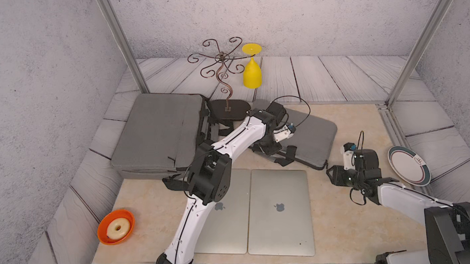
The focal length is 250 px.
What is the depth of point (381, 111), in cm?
122.7
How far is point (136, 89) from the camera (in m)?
1.15
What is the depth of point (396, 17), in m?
0.95
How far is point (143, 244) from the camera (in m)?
0.82
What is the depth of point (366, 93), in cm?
124.2
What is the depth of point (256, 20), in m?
0.96
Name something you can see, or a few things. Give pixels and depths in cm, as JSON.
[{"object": "grey zippered laptop bag", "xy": [161, 134], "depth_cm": 101.4}, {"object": "silver apple laptop", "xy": [219, 230], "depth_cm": 108.8}, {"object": "copper wire jewelry stand", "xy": [227, 109], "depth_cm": 118.8}, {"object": "white donut in bowl", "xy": [117, 229], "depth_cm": 81.7}, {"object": "orange bowl", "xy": [102, 226], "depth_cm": 81.2}, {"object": "white plate green red rim", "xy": [409, 166], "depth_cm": 102.2}]
